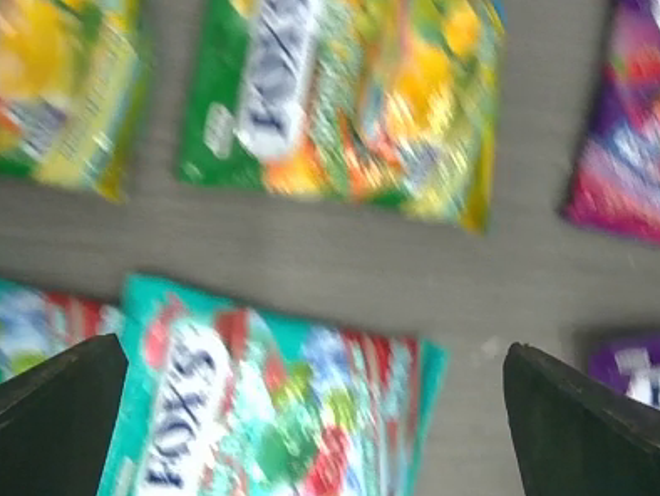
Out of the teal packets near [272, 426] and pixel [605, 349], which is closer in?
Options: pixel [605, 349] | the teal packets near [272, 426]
the teal packets near [272, 426]
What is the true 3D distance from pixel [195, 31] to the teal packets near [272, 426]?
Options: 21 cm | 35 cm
21 cm
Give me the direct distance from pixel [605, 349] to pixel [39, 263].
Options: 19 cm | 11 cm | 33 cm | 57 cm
33 cm
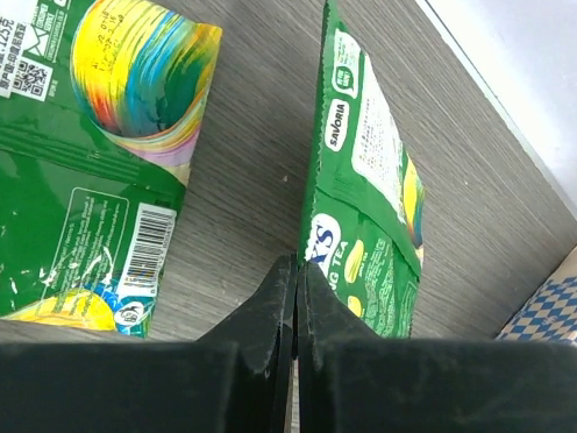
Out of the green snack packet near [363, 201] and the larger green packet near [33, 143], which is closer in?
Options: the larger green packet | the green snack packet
the larger green packet
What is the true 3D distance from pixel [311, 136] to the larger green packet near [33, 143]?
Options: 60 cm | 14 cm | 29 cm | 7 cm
14 cm
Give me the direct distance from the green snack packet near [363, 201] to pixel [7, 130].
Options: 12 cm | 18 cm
12 cm
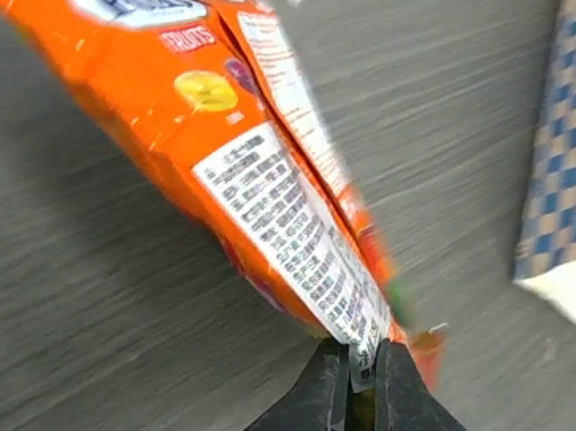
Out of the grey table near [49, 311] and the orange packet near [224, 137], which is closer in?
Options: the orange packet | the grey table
the orange packet
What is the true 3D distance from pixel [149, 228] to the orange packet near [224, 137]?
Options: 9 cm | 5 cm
9 cm
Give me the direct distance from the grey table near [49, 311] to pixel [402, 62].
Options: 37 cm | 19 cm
19 cm
